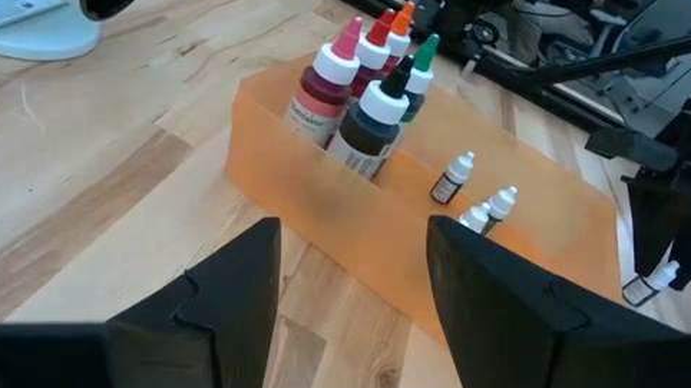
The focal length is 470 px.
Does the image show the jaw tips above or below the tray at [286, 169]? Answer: Below.
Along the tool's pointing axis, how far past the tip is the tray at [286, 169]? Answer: 18.0 cm.
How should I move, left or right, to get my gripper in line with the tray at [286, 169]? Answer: Left.
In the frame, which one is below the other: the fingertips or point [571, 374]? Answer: Point [571, 374].
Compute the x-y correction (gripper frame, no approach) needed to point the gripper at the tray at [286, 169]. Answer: 3.0 cm left / 5.2 cm down.
